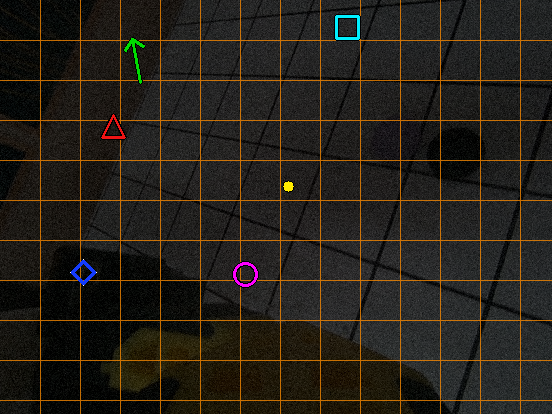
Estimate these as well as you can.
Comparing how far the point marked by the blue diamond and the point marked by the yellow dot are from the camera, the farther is the point marked by the yellow dot.
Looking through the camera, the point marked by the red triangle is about 67.5 cm away.
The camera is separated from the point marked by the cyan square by 44.7 cm.
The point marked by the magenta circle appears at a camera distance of 42.3 cm.
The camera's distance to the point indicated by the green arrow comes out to 67.0 cm.
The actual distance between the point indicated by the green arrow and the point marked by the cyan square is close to 43.7 cm.
